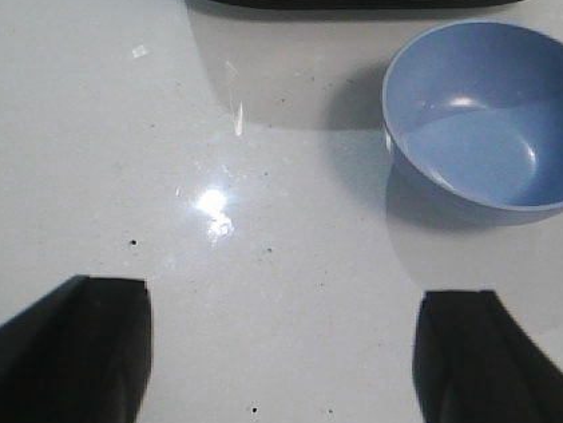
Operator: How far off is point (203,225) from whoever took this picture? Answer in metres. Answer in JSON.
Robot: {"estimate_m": 0.388}
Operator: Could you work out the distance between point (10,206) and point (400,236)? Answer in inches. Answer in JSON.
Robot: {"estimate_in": 9.1}
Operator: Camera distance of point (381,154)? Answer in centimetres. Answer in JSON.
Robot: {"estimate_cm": 41.7}
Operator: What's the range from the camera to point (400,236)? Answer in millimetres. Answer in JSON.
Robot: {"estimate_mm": 388}
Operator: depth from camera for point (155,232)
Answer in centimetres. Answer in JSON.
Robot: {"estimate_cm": 38.6}
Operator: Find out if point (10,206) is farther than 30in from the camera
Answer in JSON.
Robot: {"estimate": false}
